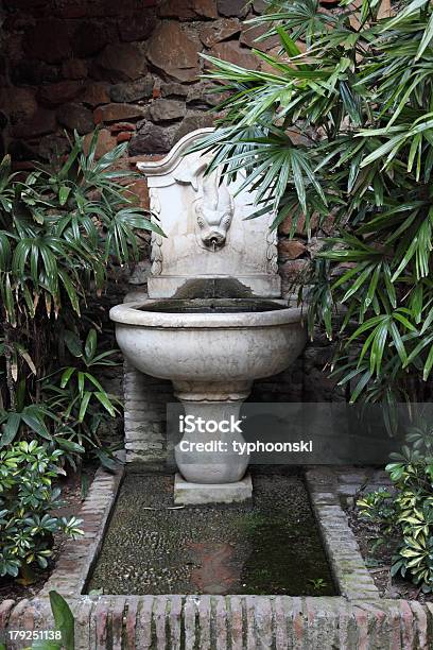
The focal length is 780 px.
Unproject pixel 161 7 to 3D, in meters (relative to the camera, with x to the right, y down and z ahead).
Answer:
(-0.26, -1.48, 3.64)

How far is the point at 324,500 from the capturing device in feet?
9.53

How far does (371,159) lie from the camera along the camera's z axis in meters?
2.05

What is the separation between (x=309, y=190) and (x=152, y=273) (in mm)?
1278

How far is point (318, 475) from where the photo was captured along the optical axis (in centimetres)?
321

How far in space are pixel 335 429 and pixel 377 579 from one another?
127 centimetres

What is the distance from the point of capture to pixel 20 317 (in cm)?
296

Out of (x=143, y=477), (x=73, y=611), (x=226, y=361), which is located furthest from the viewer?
(x=143, y=477)

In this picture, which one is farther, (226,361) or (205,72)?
(205,72)

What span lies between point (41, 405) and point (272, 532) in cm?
101

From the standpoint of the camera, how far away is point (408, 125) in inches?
84.3

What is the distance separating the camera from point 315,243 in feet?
12.0

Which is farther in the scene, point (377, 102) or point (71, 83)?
point (71, 83)

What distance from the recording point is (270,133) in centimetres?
251

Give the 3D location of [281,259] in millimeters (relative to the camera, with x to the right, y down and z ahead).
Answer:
(309, -309, 3680)

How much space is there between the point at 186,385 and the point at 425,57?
1.47 metres

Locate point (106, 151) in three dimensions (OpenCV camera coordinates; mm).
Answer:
(-527, -833, 3734)

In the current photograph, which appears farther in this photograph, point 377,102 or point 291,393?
point 291,393

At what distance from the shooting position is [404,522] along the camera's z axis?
231cm

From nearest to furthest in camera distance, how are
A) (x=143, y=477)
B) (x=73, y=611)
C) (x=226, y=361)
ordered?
(x=73, y=611) → (x=226, y=361) → (x=143, y=477)

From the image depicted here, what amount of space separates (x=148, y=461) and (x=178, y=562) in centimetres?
95

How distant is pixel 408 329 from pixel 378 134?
673 millimetres

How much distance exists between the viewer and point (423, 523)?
2229 millimetres
